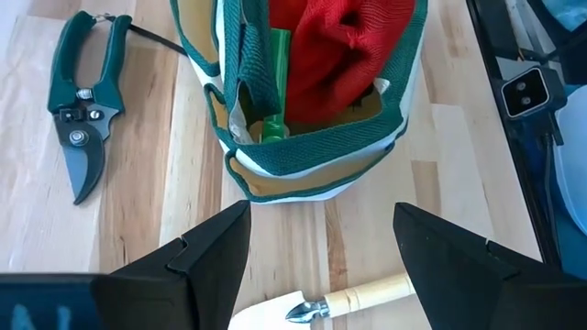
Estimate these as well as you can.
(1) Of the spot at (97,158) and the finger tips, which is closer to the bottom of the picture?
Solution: The finger tips
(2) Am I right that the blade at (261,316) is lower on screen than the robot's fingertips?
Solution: Yes
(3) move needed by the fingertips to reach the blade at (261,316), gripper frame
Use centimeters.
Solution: 3.6 cm left, then 12.5 cm down, then 7.3 cm forward
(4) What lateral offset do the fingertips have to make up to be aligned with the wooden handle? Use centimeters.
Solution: 5.6 cm right
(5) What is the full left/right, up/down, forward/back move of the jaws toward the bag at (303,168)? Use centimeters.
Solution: 0.7 cm left, then 0.9 cm up, then 2.9 cm forward
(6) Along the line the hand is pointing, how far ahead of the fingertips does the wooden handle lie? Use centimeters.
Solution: Roughly 9.2 cm
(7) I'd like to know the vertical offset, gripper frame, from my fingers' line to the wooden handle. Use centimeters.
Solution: 12.0 cm down
